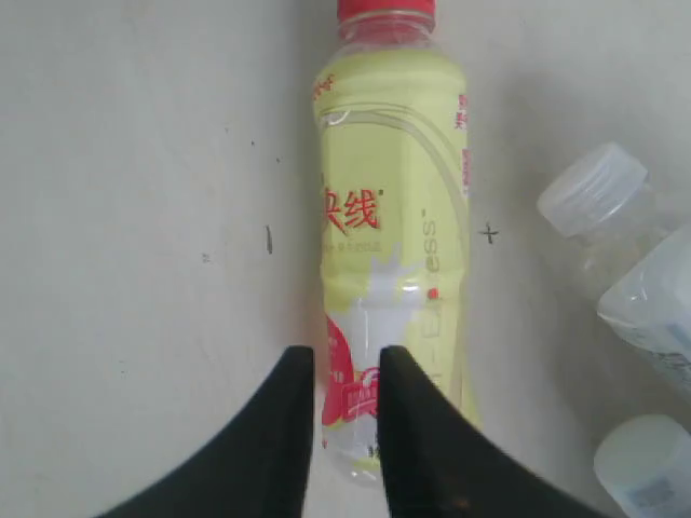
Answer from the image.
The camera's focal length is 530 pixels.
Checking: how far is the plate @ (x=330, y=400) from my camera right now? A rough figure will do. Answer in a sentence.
The camera can't see the plate from here.
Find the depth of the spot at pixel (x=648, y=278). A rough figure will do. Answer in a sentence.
The z-distance from the camera to the spot at pixel (x=648, y=278) is 8 in.
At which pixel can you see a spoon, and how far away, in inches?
I can't find the spoon in this picture.
